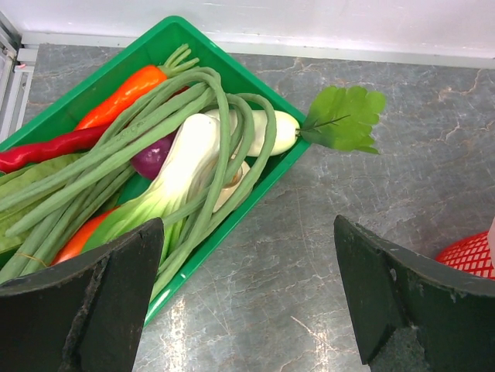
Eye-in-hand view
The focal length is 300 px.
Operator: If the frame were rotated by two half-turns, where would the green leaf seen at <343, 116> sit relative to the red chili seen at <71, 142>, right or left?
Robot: right
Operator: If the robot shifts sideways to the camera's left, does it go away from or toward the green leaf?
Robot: away from
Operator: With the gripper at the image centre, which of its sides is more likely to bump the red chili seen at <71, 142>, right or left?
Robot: left
